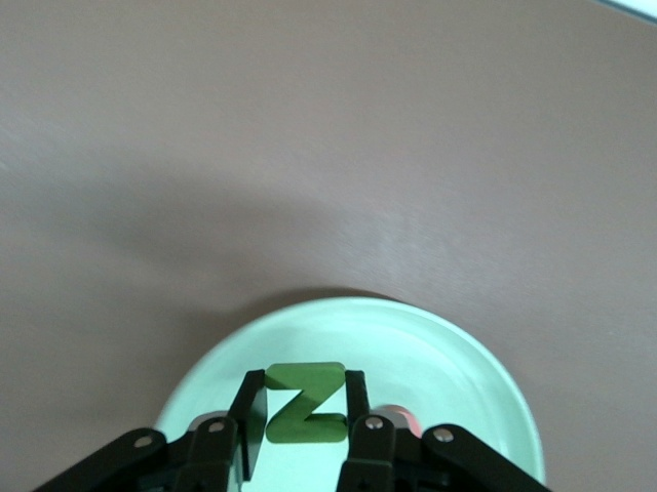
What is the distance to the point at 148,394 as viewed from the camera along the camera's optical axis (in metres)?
0.207

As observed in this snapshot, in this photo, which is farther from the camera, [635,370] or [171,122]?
[635,370]

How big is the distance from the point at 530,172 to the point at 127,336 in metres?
0.236

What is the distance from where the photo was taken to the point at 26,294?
0.200 metres

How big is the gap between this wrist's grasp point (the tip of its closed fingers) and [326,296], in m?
0.061

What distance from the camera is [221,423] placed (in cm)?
11.7

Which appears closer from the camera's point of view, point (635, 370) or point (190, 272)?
point (190, 272)

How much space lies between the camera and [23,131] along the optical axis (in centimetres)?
19.8

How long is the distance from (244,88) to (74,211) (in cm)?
10.8

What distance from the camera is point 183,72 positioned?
0.204m

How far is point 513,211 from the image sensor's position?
222 millimetres

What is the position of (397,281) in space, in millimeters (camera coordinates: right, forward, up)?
(36, 217, -18)

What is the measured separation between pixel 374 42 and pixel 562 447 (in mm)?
253

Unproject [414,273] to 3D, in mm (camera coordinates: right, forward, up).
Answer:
(46, 218, -14)

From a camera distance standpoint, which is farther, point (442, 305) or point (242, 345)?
point (442, 305)

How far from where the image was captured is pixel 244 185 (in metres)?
0.209

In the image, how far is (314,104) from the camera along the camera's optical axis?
211 millimetres

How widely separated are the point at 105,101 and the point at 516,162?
22.2cm

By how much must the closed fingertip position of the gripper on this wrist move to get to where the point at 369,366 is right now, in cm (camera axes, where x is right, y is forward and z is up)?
(3.1, 4.6, -0.3)

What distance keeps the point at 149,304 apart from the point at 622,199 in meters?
0.271

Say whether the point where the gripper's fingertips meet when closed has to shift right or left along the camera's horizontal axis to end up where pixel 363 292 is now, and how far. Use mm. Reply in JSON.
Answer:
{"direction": "right", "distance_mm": 29}

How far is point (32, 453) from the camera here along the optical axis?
20.2 centimetres

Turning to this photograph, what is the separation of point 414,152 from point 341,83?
5.4 centimetres

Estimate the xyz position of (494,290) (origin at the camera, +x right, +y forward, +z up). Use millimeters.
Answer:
(92, 222, -24)

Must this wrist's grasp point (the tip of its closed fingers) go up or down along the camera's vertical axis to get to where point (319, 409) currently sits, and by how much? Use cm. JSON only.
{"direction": "down", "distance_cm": 2.2}
